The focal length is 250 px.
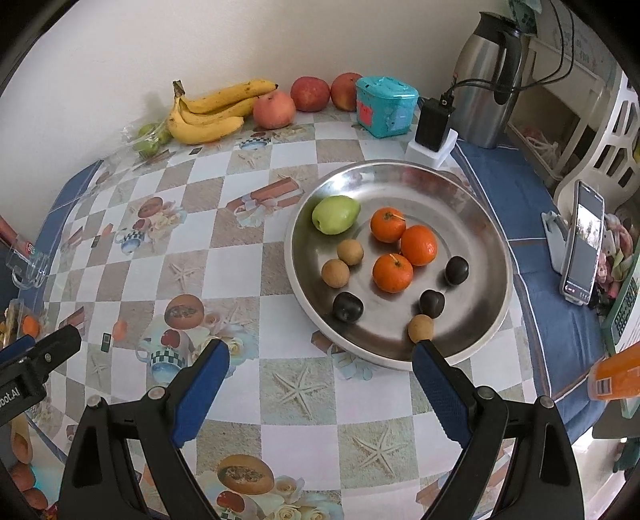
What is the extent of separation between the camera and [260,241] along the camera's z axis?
26.6 cm

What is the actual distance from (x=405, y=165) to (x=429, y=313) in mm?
179

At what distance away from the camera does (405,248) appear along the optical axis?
0.738 feet

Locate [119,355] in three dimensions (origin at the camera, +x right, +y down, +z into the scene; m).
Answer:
(-0.241, 0.098, 0.211)

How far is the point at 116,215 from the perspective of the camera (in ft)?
1.037

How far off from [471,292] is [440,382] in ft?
0.605

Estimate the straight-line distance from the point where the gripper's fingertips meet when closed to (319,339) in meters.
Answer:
0.090

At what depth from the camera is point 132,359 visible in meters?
0.210

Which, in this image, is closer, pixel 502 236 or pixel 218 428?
pixel 218 428

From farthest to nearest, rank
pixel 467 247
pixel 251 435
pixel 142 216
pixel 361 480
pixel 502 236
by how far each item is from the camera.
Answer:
pixel 142 216
pixel 467 247
pixel 502 236
pixel 251 435
pixel 361 480

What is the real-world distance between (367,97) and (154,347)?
431 millimetres

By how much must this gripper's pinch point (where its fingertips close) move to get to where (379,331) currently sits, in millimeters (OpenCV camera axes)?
(54, 15, 87)

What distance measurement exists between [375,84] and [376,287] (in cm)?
29.9

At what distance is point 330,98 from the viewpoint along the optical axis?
0.412 metres

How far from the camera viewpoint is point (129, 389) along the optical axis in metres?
0.194

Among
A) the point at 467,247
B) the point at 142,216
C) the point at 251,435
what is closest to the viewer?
the point at 251,435

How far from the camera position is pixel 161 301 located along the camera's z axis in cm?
24.1

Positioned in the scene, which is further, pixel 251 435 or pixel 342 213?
pixel 342 213

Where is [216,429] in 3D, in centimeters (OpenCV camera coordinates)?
(-9.6, 14.3, 18.1)

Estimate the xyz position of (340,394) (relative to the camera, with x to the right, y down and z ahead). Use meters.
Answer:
(0.018, 0.103, 0.194)

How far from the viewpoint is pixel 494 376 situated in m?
0.184

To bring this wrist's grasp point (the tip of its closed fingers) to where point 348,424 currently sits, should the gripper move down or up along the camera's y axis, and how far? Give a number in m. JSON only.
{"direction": "down", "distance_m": 0.091}

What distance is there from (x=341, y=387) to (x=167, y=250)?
262mm

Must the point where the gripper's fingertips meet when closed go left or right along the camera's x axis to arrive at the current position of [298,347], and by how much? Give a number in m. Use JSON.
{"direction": "left", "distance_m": 0.020}

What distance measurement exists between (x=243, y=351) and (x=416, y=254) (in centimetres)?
18.6

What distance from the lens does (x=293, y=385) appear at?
20.0 cm

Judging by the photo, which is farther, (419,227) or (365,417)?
(419,227)
